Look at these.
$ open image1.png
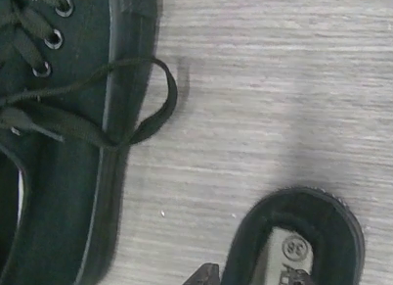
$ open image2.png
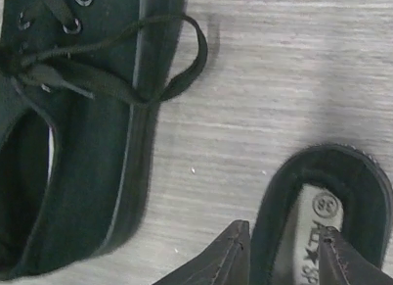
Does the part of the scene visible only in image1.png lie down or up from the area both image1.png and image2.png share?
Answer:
up
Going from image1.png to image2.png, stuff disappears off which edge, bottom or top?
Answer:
top
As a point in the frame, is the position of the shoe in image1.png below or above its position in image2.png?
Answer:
below
